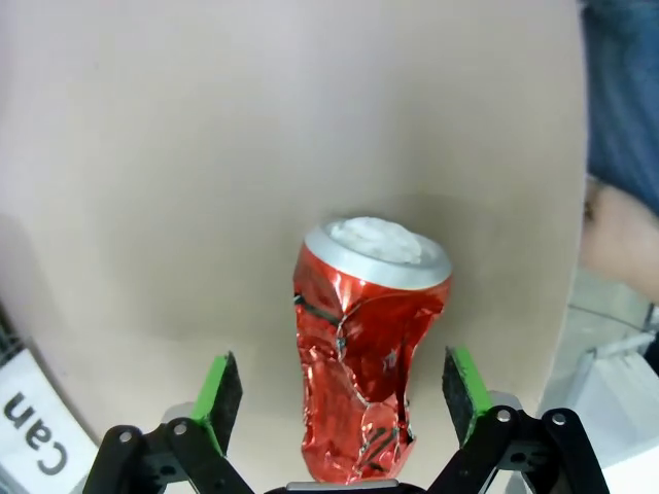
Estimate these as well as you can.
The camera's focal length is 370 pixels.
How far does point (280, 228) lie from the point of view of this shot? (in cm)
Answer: 15.4 cm
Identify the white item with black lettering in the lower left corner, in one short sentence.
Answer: It is a label or sign that reads "Can".
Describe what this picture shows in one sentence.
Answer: A black gripper with green-edged fingers is positioned around a dented red can on a pale surface, with a white label reading "Can" at the lower left and part of a person at the right.
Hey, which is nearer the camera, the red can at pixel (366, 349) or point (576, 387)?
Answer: the red can at pixel (366, 349)
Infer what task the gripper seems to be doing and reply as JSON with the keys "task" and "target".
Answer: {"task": "picking up or placing an object", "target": "crushed red can"}
